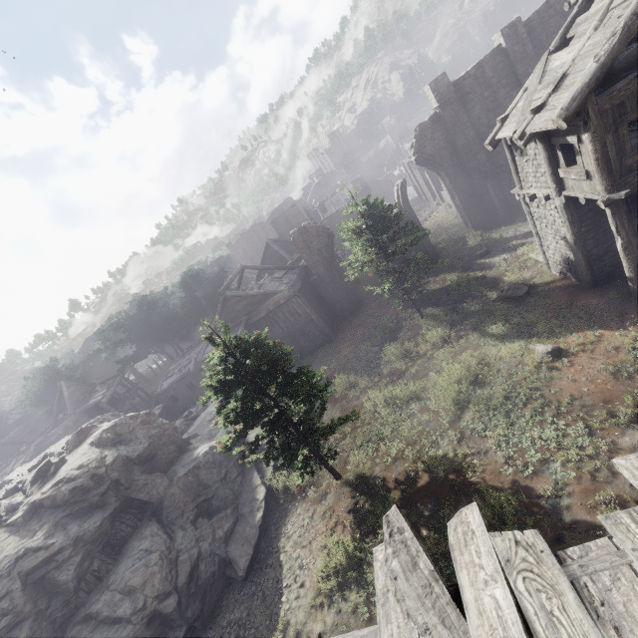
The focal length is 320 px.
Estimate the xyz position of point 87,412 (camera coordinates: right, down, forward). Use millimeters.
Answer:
(-24839, 9989, 34188)

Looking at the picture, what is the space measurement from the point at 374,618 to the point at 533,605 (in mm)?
7807

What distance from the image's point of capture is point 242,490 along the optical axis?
1456 centimetres

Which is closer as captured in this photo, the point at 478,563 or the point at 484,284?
the point at 478,563

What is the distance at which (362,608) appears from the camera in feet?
28.5

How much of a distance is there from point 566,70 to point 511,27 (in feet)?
48.3

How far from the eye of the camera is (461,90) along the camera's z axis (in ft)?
73.8

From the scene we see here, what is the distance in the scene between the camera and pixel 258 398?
10047 millimetres

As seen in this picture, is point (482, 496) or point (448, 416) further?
point (448, 416)

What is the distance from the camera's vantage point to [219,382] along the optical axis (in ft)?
34.6

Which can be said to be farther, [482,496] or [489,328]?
[489,328]

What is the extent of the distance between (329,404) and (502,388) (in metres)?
9.05

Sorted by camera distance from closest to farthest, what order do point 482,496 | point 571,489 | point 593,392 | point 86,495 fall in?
point 571,489 → point 482,496 → point 593,392 → point 86,495

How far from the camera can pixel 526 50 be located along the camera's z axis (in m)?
21.0

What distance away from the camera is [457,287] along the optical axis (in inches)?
808

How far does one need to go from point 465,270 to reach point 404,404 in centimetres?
1219

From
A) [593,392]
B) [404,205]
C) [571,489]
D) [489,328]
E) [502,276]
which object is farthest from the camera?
[404,205]

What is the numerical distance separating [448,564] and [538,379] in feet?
23.1

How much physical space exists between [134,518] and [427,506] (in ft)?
37.8

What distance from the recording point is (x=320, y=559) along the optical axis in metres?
10.7

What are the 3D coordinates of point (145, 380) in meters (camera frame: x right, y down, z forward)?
(-28.68, 10.11, 52.59)

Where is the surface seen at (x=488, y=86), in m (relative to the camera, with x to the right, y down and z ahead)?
(11.86, -16.25, 22.27)

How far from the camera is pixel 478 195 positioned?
2508 cm
